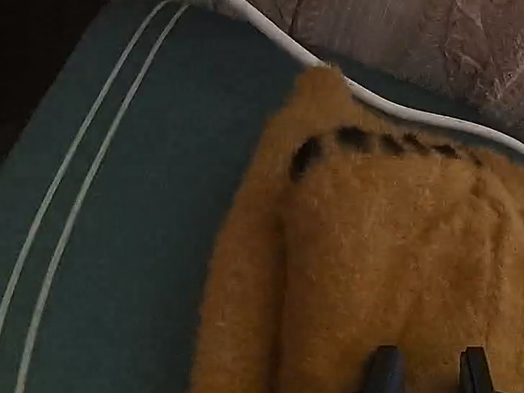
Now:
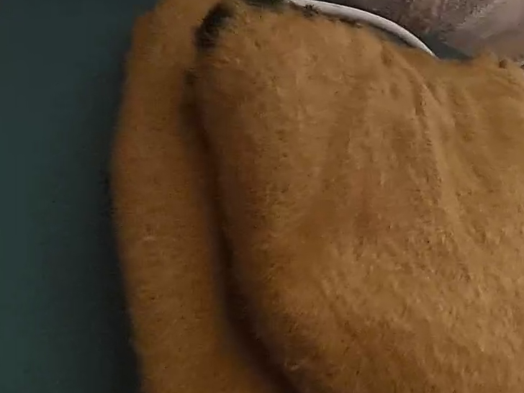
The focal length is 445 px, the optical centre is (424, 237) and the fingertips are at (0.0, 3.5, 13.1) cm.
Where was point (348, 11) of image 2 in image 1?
[474, 129]
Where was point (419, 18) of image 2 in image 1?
out of view
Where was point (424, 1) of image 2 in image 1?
out of view
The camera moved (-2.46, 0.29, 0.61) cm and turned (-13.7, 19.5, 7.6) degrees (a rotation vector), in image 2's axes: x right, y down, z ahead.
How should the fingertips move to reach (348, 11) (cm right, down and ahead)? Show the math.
In image 1: (474, 129)
Lens distortion: too large to triangulate
Estimated depth ≈ 21.5 cm
Right of the camera ≈ -4.1 cm
Down from the camera ≈ -12.1 cm
Offset = (right, down, depth) - fingertips = (-4.1, -12.1, 21.5) - (0.0, 3.5, 13.1) = (-4.1, -15.6, 8.4) cm
Between the fingers? no
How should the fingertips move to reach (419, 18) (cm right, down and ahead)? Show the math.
In image 1: out of view, so can't triangulate
Estimated depth ≈ 29.5 cm
Right of the camera ≈ -0.4 cm
Down from the camera ≈ -15.9 cm
Offset = (right, down, depth) - fingertips = (-0.4, -15.9, 29.5) - (0.0, 3.5, 13.1) = (-0.4, -19.4, 16.4) cm
Between the fingers? no
